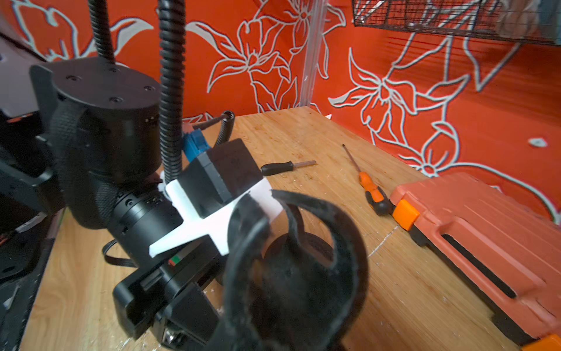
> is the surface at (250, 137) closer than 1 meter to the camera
Yes
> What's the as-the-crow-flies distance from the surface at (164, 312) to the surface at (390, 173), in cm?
Approx. 51.1 centimeters
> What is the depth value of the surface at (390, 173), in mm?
Approx. 480 millimeters
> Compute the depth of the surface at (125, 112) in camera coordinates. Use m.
Approx. 0.118 meters
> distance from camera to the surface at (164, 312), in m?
Approx. 0.111 meters
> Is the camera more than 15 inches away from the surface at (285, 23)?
Yes
